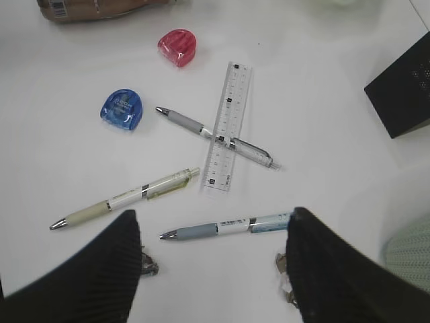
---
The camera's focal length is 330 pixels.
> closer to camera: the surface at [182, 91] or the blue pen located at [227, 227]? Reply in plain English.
Depth-wise, of the surface at [182, 91] and the blue pen located at [227, 227], the nearer is the blue pen located at [227, 227].
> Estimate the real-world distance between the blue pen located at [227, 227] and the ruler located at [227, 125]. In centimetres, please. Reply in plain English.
The blue pen located at [227, 227] and the ruler located at [227, 125] sit about 11.0 centimetres from each other.
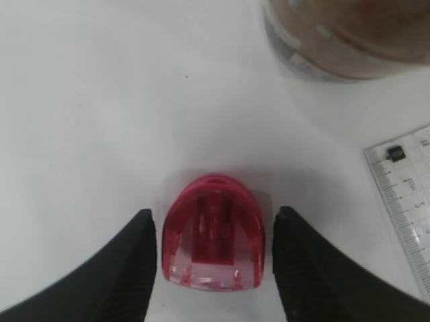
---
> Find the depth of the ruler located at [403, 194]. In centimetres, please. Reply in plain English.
The ruler located at [403, 194] has a depth from the camera of 12.2 centimetres.
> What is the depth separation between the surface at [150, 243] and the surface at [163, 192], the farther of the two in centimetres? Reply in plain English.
In this image, the surface at [163, 192] is behind the surface at [150, 243] by roughly 2.7 centimetres.
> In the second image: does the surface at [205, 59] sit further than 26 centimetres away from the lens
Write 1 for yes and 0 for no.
0
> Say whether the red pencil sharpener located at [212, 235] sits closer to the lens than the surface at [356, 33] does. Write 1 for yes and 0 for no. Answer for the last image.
0
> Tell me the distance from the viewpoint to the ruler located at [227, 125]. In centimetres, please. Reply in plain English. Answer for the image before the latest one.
The camera sees the ruler located at [227, 125] at a depth of 36.1 centimetres.
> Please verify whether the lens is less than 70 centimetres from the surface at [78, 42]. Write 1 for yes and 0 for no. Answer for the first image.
1
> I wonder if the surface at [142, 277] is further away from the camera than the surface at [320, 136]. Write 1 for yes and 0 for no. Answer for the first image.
0
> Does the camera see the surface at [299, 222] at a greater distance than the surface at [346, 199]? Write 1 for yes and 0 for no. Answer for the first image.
0
